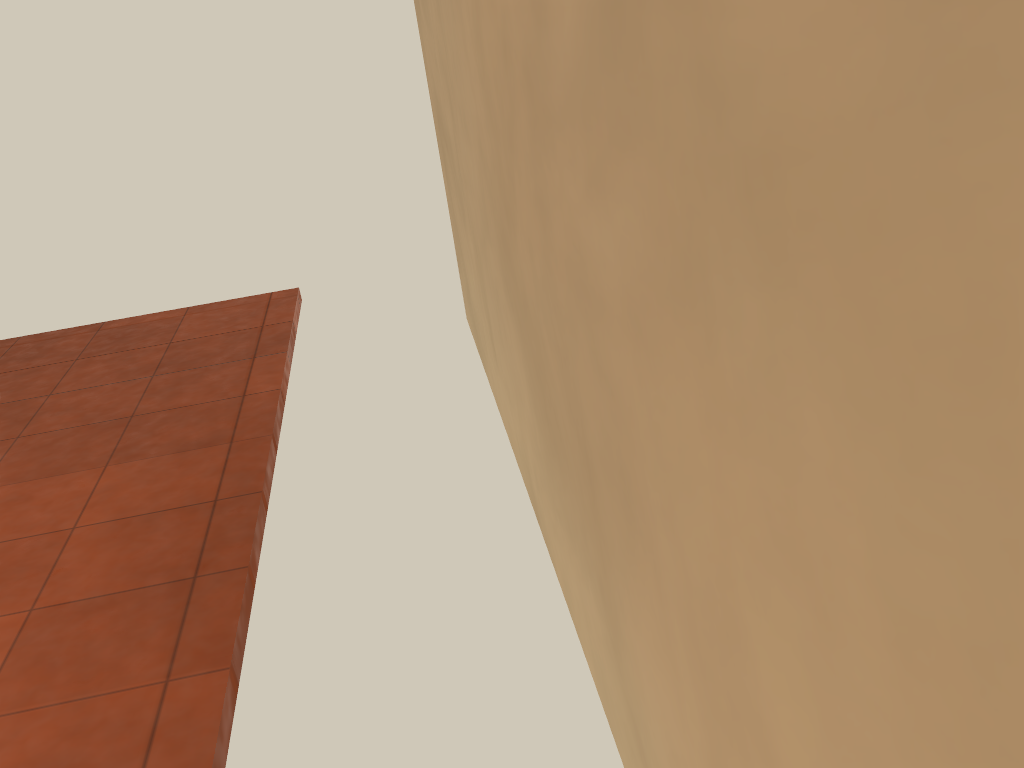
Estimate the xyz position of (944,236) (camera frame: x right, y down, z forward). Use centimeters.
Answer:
(12.8, -4.4, 28.9)

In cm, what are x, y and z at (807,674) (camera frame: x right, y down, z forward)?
(14.7, 14.4, 48.3)

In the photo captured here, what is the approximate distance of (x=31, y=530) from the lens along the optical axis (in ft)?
6.875

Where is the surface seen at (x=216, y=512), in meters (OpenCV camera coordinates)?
(-0.623, 0.271, 2.054)

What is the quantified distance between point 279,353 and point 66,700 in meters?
1.511

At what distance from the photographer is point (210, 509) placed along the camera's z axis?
81.50 inches

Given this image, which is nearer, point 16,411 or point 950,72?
point 950,72

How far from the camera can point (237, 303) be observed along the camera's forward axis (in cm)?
349.6

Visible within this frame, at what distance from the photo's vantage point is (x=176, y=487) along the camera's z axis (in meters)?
2.190

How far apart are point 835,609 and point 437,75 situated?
2.037m

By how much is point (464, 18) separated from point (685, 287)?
1.043 m

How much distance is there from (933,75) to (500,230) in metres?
1.265

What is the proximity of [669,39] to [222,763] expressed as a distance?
49.91 inches

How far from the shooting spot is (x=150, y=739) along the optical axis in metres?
1.431

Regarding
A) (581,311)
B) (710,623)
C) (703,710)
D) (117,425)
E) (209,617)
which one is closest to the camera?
(710,623)

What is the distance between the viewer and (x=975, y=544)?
304 mm

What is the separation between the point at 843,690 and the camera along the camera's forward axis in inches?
17.28

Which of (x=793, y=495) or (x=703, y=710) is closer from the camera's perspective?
(x=793, y=495)

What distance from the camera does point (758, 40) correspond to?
1.304 feet

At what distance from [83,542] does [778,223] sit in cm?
192.8

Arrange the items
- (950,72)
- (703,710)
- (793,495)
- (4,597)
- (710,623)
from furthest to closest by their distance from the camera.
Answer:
(4,597)
(703,710)
(710,623)
(793,495)
(950,72)

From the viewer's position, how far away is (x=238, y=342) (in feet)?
10.119

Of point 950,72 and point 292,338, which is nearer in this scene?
point 950,72
